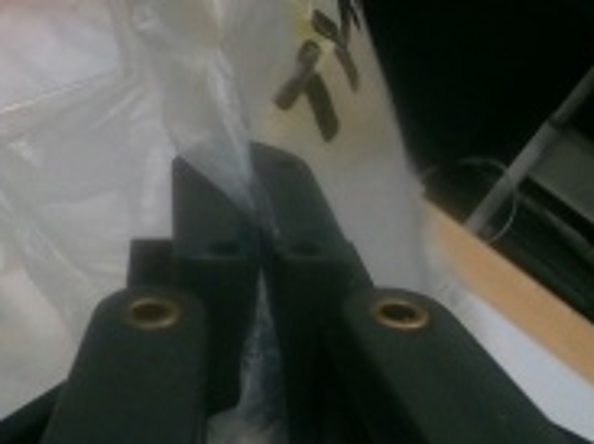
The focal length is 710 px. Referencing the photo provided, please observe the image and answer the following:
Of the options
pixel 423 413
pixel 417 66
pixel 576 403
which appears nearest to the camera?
pixel 423 413

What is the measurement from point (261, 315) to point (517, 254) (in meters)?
1.936

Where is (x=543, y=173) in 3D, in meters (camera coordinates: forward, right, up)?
(1.733, 0.554, 0.115)

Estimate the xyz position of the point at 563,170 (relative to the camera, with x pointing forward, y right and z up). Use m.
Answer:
(1.710, 0.588, 0.121)

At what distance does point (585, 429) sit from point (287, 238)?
38.3cm

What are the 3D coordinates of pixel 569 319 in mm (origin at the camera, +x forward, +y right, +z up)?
(530, 184, -66)

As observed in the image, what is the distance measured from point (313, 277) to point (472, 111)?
1.865m

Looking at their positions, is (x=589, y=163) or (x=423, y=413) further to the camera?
(x=589, y=163)

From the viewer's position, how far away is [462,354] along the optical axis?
0.070m

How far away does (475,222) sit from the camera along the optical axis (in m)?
1.792

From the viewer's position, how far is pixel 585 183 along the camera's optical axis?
169.3cm

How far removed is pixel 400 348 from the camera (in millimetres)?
70

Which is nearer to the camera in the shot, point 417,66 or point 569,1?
point 569,1

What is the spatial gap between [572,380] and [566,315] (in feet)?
0.306

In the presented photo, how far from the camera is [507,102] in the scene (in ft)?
5.838

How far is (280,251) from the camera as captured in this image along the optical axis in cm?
8.2

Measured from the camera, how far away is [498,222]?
1.773 metres

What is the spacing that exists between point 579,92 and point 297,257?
5.436 ft

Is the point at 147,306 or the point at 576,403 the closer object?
the point at 147,306

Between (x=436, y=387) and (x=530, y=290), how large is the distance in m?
0.498

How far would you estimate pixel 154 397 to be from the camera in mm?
60

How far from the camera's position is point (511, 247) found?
1940mm

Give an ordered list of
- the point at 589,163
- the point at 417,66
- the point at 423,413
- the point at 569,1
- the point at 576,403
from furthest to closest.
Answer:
the point at 417,66, the point at 589,163, the point at 569,1, the point at 576,403, the point at 423,413
